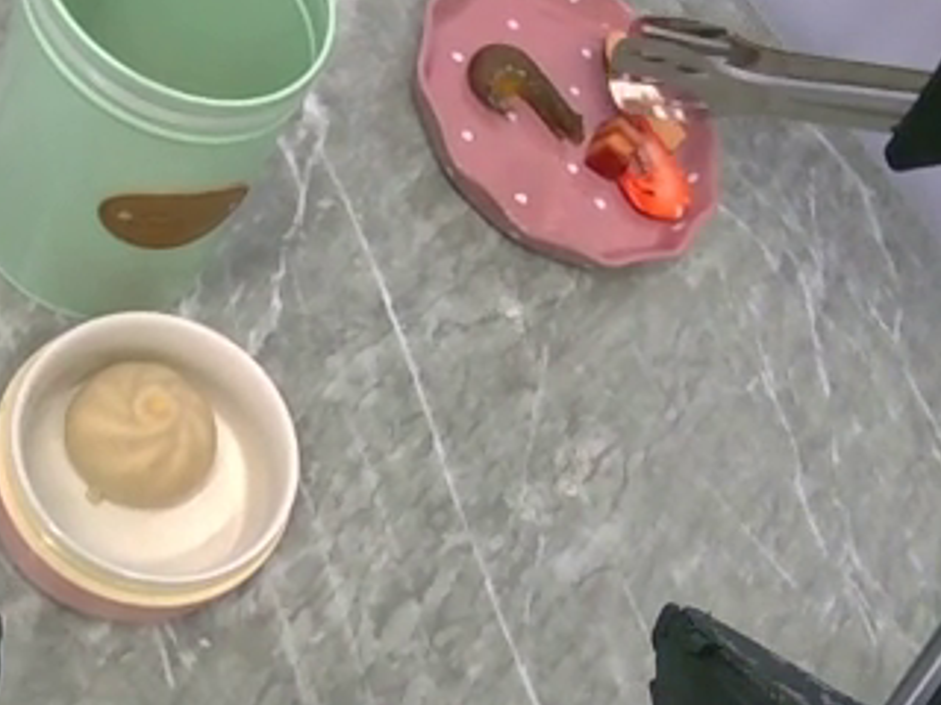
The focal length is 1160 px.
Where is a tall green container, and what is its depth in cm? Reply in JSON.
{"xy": [172, 13], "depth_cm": 44.9}
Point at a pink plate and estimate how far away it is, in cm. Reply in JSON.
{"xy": [530, 183], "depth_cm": 61.9}
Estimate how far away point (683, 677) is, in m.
0.137
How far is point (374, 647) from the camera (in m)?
0.501
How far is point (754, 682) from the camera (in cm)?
11.4
